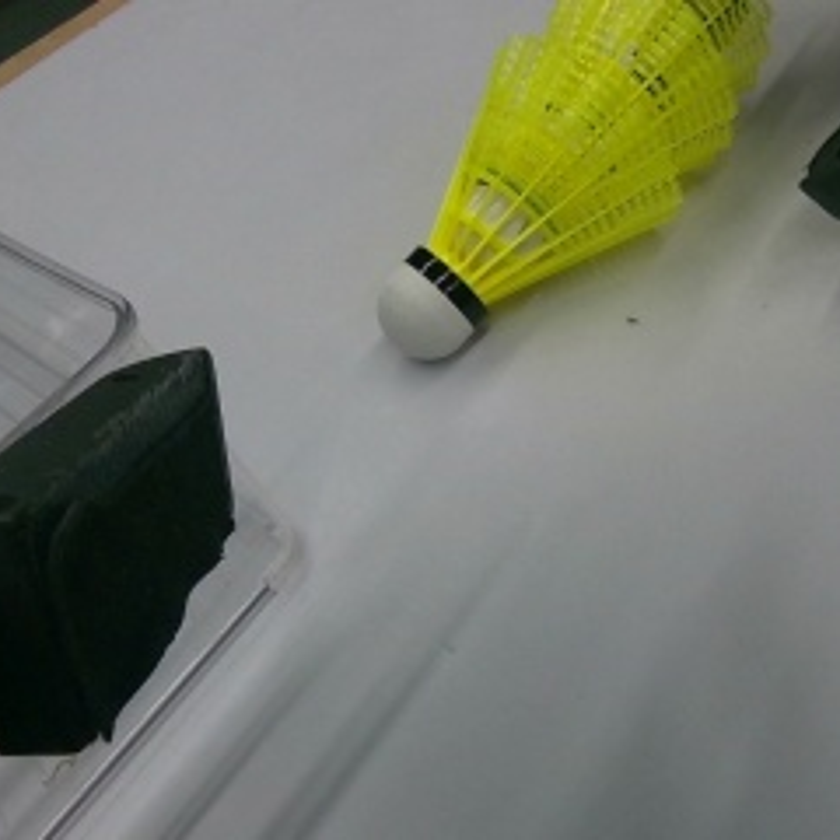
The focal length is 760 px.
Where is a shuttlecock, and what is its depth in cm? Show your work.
Position in the image: (610, 96)
Endpoints: (472, 122), (667, 218)
Apparent size = sqrt((667 - 472)^2 + (218 - 122)^2) = 217 px
Physical size: about 6.2 cm
Depth = focal length * physical size / apparent size = 760 * 6.2 / 217 = 21.7 cm
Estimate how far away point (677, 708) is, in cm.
14.4
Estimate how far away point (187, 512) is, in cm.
8.7
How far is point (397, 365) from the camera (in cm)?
21.6
